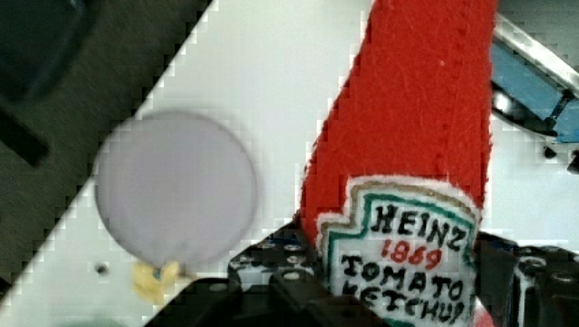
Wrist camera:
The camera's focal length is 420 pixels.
The distance from the camera to the spot at column 499, row 265 is 12.8 centimeters.
The z-distance from the camera to the spot at column 511, row 281 is 12.1 centimeters.
Comparing the spot at column 357, row 307 with the spot at column 482, row 288, the nearer to the camera is the spot at column 357, row 307.
